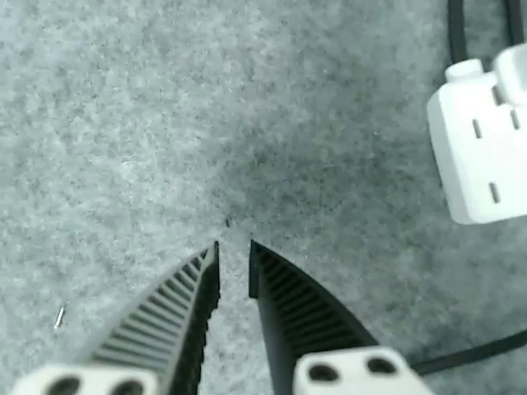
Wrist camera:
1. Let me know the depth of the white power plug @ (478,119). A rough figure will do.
13 cm
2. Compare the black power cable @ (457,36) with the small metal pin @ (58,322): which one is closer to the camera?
the black power cable
